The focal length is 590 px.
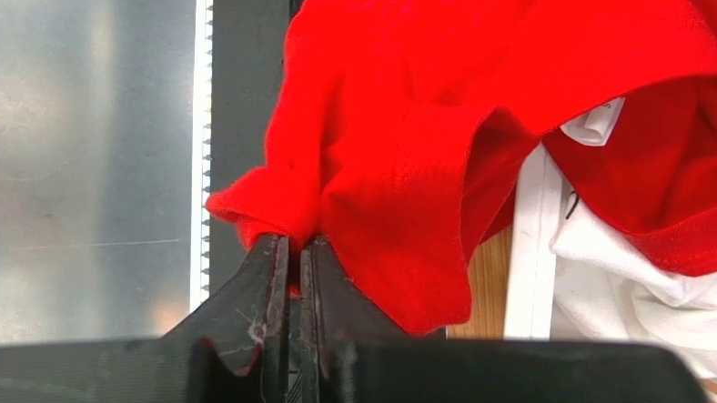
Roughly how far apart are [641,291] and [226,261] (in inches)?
9.53

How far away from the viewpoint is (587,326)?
11.49 inches

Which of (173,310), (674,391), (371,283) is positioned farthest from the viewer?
(173,310)

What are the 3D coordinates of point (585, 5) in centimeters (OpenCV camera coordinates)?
(7.5, -6.5, 19.9)

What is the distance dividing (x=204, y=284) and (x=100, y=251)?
0.08 m

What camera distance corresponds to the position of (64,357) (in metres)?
0.03

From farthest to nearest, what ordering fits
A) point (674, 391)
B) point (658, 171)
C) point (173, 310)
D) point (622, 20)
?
point (173, 310), point (658, 171), point (622, 20), point (674, 391)

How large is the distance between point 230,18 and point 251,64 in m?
0.04

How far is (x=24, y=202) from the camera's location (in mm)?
404

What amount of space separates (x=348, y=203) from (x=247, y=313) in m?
0.07

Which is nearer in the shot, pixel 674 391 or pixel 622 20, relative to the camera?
pixel 674 391

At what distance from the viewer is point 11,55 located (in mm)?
414

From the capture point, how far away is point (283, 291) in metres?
0.10

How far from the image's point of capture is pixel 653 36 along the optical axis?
0.624ft

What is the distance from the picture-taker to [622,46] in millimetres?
190

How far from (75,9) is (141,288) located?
0.702ft

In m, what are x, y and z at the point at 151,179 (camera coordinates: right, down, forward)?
(-0.145, -0.015, 0.397)

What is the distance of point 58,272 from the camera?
39.7 cm

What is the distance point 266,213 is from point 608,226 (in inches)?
5.80

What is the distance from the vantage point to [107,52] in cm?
40.8

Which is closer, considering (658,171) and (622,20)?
(622,20)

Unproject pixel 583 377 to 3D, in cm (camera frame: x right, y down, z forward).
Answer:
(1.3, 1.0, 3.5)
